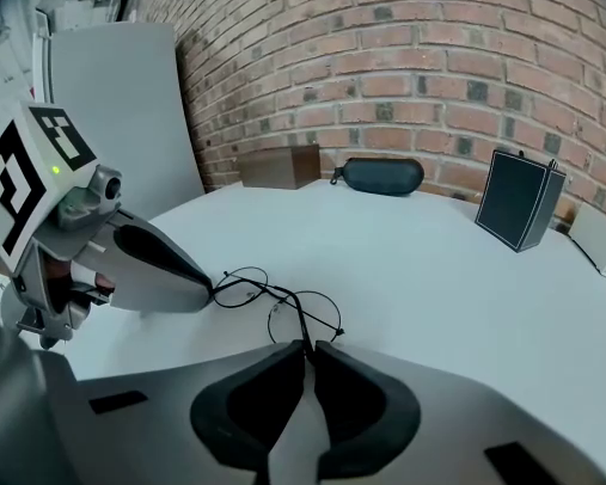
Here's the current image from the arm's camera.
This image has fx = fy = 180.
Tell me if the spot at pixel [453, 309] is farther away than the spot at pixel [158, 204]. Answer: no
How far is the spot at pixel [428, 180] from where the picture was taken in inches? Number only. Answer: 13.7
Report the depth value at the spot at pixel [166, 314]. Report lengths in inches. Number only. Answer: 5.9
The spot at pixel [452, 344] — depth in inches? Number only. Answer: 3.7
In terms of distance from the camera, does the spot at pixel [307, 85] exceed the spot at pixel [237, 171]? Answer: no
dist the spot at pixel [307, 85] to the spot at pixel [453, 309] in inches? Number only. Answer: 21.3
